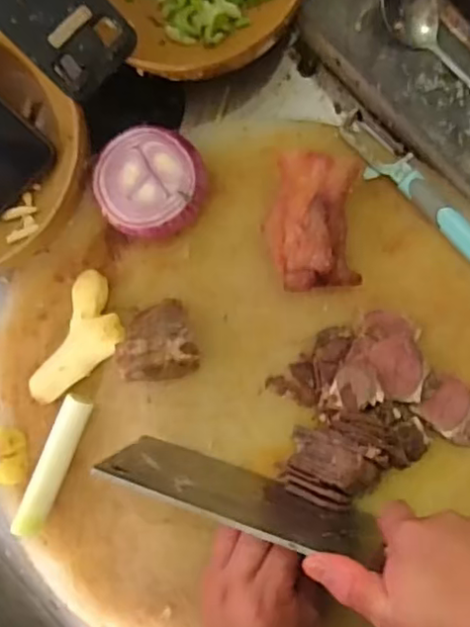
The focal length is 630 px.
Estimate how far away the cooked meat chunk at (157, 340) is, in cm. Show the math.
Opposite edges: (114, 355), (200, 355)
Physical size ≈ 6.3 cm
Size in the image = 200 - 114 = 86 px
Depth = focal length * physical size / size in the image = 630 * 6.3 / 86 = 46.2 cm
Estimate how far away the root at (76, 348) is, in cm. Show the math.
Opposite edges: (103, 275), (43, 405)
Physical size ≈ 10.8 cm
Size in the image = sqrt((103 - 43)^2 + (405 - 275)^2) = 143 px
Depth = focal length * physical size / size in the image = 630 * 10.8 / 143 = 47.6 cm
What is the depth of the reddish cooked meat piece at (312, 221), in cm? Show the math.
Opposite edges: (307, 150), (307, 291)
Physical size ≈ 10.5 cm
Size in the image = 291 - 150 = 141 px
Depth = focal length * physical size / size in the image = 630 * 10.5 / 141 = 46.9 cm
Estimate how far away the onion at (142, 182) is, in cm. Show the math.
Opposite edges: (91, 182), (206, 182)
Physical size ≈ 8.6 cm
Size in the image = 206 - 91 = 115 px
Depth = focal length * physical size / size in the image = 630 * 8.6 / 115 = 47.1 cm
